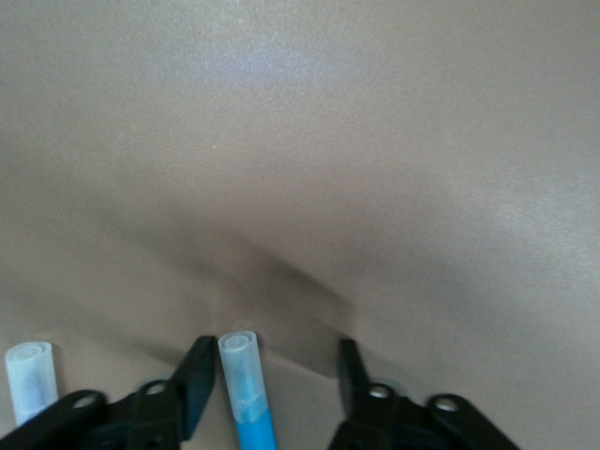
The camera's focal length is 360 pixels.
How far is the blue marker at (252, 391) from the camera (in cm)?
15.6
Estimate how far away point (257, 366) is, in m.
0.152
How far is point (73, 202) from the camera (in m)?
0.138
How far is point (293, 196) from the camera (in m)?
0.137
